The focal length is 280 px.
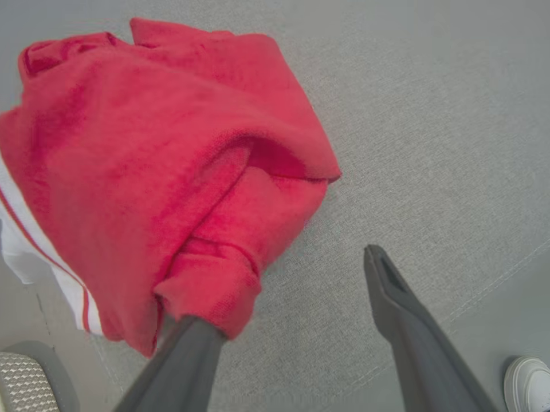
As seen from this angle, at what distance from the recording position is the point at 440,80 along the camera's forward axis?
9.54 inches

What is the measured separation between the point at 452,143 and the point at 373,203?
0.091 meters

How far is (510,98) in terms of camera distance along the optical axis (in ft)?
0.770

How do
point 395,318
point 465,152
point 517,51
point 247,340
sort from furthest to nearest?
point 517,51
point 465,152
point 247,340
point 395,318

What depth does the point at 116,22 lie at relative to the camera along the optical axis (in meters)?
0.294

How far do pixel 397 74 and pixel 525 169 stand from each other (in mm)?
138

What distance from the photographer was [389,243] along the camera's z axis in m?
0.193

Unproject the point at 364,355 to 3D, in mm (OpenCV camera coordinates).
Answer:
(59, 100, 181)

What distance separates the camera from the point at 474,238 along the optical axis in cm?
19.8

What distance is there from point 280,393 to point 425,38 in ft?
1.101

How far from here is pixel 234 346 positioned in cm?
17.7

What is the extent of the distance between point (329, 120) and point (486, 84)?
0.159 metres

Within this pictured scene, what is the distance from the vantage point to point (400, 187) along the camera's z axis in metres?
0.204

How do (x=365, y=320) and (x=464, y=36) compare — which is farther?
(x=464, y=36)

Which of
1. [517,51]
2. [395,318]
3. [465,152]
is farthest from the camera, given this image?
[517,51]

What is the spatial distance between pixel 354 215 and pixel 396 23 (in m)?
0.221

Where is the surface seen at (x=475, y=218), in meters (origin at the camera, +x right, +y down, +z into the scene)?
(0.153, 0.010, 0.201)

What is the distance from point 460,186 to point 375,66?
0.134 meters

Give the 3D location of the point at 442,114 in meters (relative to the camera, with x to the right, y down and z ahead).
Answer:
(0.143, -0.079, 0.228)

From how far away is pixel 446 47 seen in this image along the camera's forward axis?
0.849 ft

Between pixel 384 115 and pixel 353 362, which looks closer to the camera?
pixel 353 362

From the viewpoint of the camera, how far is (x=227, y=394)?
6.80 inches
